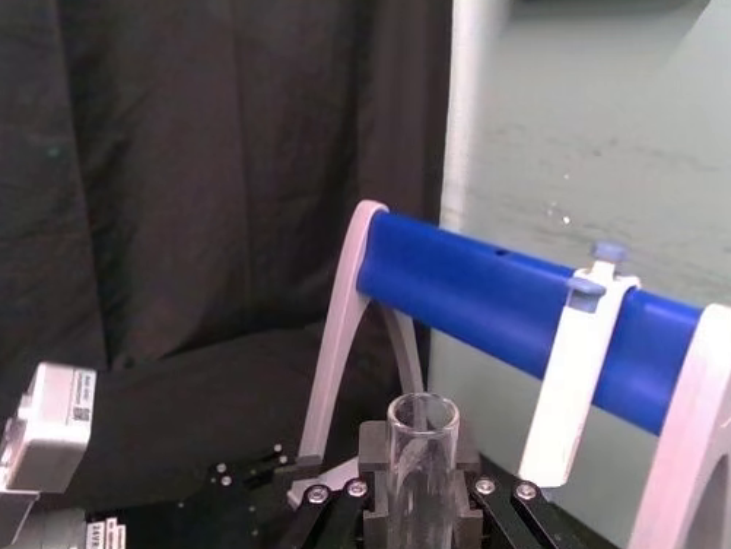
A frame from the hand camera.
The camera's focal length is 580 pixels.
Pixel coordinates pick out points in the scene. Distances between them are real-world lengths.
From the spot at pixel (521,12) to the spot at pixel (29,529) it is 79.3 cm.
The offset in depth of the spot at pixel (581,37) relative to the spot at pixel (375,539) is 59.0 cm.
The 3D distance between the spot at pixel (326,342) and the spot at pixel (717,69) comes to 51.4 cm.
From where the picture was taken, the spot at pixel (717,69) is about 60.9 cm away.
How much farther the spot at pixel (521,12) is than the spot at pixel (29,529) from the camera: 45.8 cm.
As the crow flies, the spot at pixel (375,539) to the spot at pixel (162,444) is 56.2 cm.
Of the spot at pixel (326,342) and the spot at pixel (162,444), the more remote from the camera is the spot at pixel (162,444).
